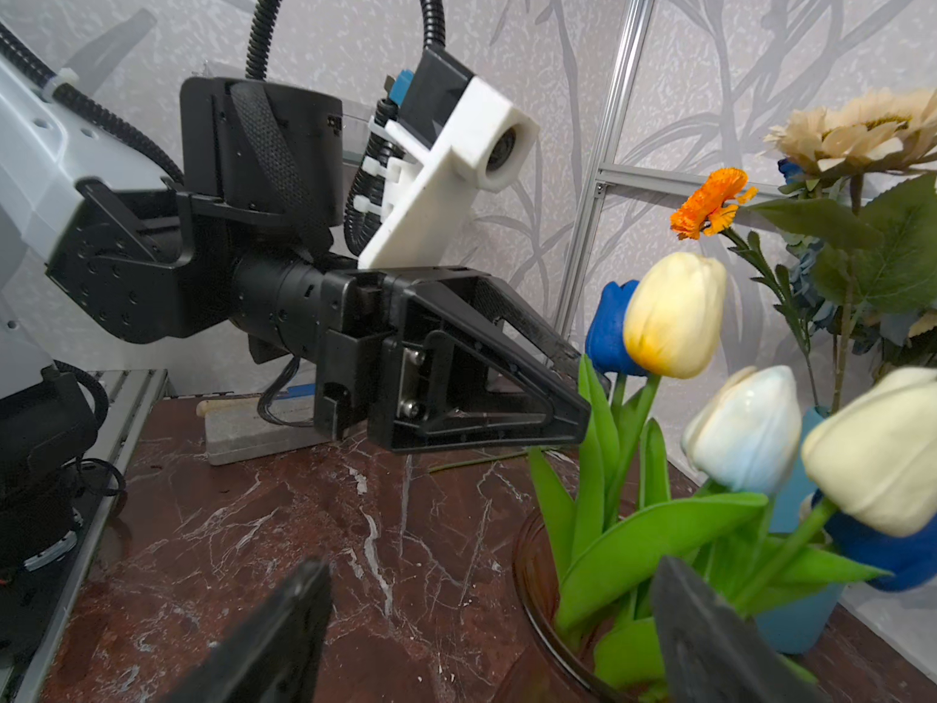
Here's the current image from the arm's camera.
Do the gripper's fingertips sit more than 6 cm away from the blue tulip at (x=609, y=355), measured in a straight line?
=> Yes.
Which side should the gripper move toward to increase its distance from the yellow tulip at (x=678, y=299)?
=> Left.
